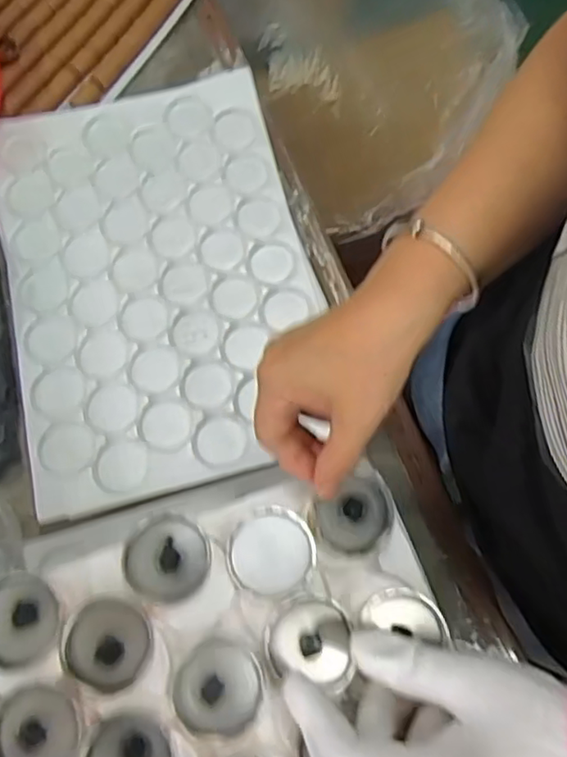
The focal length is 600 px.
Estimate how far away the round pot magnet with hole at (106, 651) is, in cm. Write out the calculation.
Edge pixels: (128, 604), (87, 685)
Actual span ≈ 4.9 cm
Span in the image = √((128 − 87)² + (685 − 604)²) = 91 px
Depth = focal length × actual span / span in the image = 600 × 4.9 / 91 = 32.3 cm
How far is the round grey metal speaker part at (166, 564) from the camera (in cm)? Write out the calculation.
Edge pixels: (122, 559), (210, 559)
Actual span ≈ 5.0 cm
Span in the image = 210 − 122 = 88 px
Depth = focal length × actual span / span in the image = 600 × 5.0 / 88 = 34.1 cm
